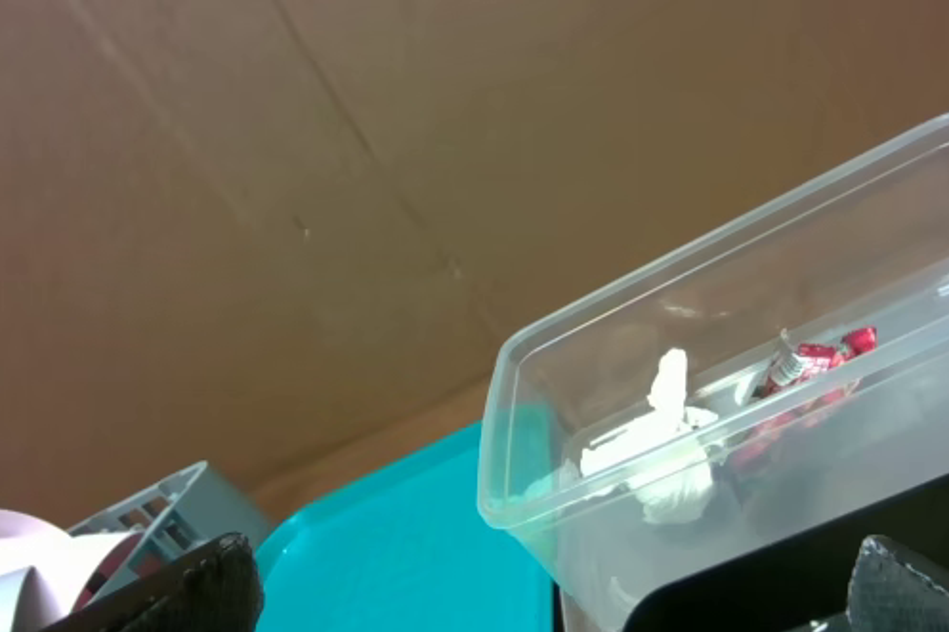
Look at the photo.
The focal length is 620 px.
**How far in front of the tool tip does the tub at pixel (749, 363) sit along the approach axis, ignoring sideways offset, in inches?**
Approx. 12.1in

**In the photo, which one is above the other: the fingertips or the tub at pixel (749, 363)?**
The tub at pixel (749, 363)

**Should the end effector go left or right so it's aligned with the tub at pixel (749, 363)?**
Right

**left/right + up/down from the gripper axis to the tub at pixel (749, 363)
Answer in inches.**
Right by 5.2in / down by 4.7in

